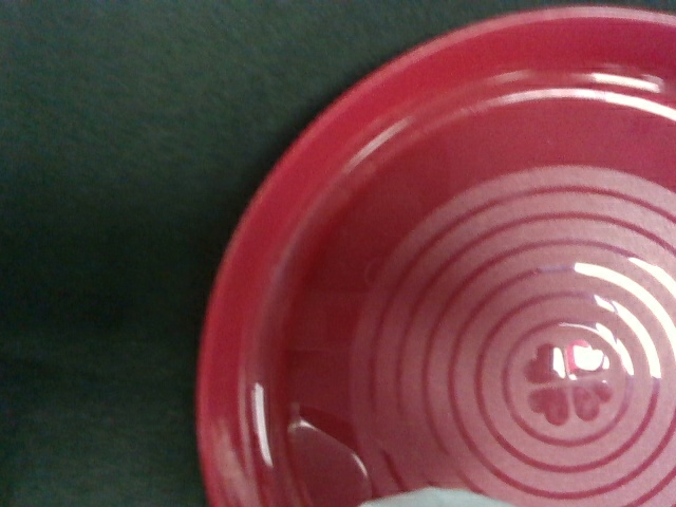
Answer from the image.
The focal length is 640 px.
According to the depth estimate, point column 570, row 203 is 17.0 centimetres from the camera.
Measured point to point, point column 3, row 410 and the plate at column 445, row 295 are 12.3 centimetres apart.
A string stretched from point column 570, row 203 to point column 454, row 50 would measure 5.1 centimetres.
